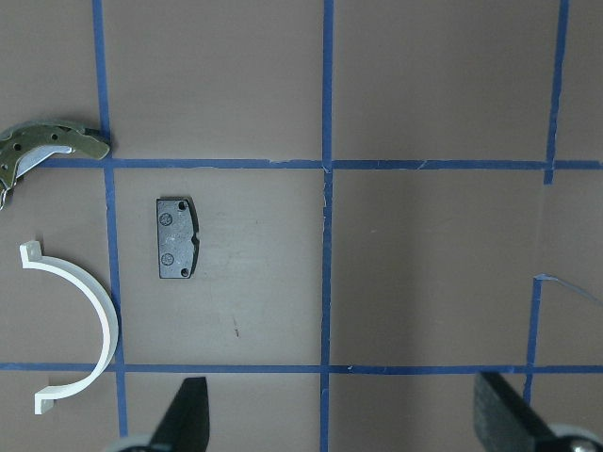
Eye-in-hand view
What's the depth to the spot at pixel [304, 40]? Use inches. I'd estimate 17.9 in.
How far apart, point to point, are the spot at pixel [416, 219] and the spot at pixel [334, 215]? Use inches. About 3.6 in, straight-line.
Camera-to-spot at pixel [147, 171] range? Use inches. About 18.8 in from the camera.
Camera-to-spot at pixel [431, 25] range? Use inches. 17.8 in, roughly.
Give the depth of the spot at pixel [334, 215] relative to the camera. Use inches. 19.1 in, roughly.
Find the depth of the spot at pixel [416, 219]. Use inches. 19.1 in.
Estimate the true distance between the spot at pixel [431, 25] and the spot at pixel [436, 316]. Use inches. I'd say 12.5 in.
In this photo, does the spot at pixel [436, 316] lie less than 40 in from the point the shot was taken from? Reply YES or NO. YES
